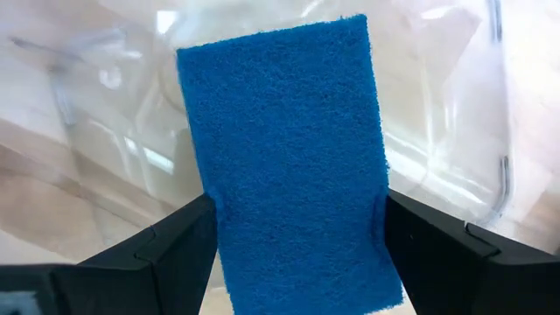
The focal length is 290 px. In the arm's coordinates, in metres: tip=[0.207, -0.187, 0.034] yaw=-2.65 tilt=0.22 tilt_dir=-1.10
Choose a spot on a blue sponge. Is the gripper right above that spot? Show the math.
Blue sponge: pixel (293, 157)
Spot straight below the gripper: (305, 203)
Gap right in the picture ≈ -0.006 m
Gap up in the picture ≈ 0.020 m
Picture right, in the arm's axes = (cos(yaw), sin(yaw)) = (cos(-2.65), sin(-2.65)) = (-0.882, -0.472)
Picture up, in the arm's axes = (-sin(yaw), cos(yaw)) = (0.472, -0.882)
Move = gap right · picture right + gap up · picture up = -0.006 · (-0.882, -0.472) + 0.020 · (0.472, -0.882) = (0.015, -0.015) m
New position = tip + move = (0.207, -0.187) + (0.015, -0.015) = (0.222, -0.202) m
Length of the move = √(0.015² + (-0.015)²) = 0.021 m
Lined up (within 0.02 m)? 0.021 ≥ 0.02, so no
